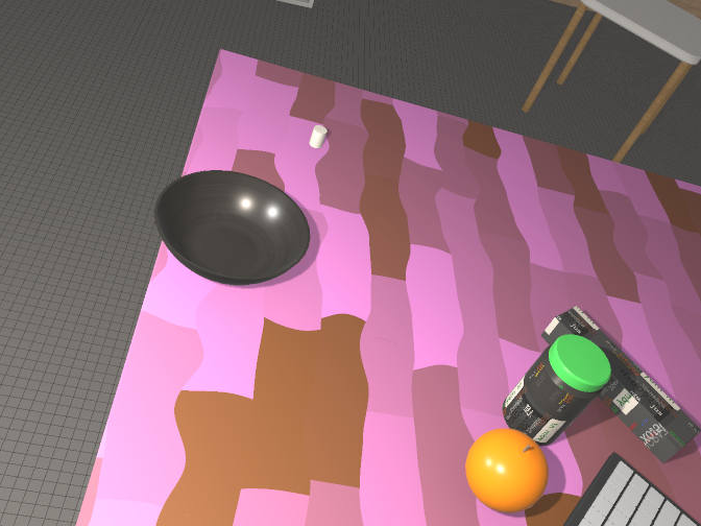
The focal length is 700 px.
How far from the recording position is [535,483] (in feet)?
2.056

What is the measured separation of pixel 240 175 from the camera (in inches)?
32.24

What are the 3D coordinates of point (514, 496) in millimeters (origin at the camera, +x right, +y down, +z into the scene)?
(146, 208, 623)

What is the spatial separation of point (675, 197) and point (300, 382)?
0.826 m

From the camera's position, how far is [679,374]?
88.6 cm

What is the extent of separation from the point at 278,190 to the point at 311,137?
18.7cm

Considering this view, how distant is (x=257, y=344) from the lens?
71.7 centimetres

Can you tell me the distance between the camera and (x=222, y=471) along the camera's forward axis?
0.612 m

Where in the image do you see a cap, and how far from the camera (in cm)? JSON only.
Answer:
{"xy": [317, 137], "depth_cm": 97.2}

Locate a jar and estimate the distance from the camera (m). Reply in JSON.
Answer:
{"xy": [557, 388], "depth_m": 0.671}

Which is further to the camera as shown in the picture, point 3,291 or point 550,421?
point 3,291

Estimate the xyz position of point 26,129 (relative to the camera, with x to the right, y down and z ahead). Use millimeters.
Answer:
(-795, -326, 1730)

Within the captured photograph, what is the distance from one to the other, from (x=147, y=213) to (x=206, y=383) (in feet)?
3.518

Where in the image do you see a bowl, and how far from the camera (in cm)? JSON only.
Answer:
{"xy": [232, 226], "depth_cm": 81.9}

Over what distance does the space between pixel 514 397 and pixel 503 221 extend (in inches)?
13.42

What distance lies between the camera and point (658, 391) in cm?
79.5

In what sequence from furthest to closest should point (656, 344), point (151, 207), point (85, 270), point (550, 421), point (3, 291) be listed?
point (151, 207) > point (85, 270) > point (3, 291) > point (656, 344) > point (550, 421)

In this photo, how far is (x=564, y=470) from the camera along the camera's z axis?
0.725m

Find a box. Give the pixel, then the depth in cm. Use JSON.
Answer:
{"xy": [631, 390], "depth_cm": 78.3}

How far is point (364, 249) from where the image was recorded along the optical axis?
868 mm

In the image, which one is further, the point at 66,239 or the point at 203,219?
the point at 66,239
